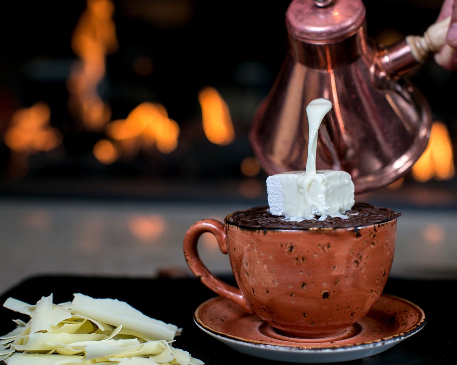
(1) Give me a length estimate for the mug rim near (306, 225). Give it in metres.
Solution: Around 0.10 meters
(2) From the image, estimate how long the hot chocolate drink really is. Give it in metres.
Solution: Around 0.10 meters
(3) distance camera the wooden handle grip
Give it in metres.
Solution: Around 0.63 meters
(4) How far does the saucer rim near (316, 348) extend at its longest in metres?
Solution: Around 0.12 meters
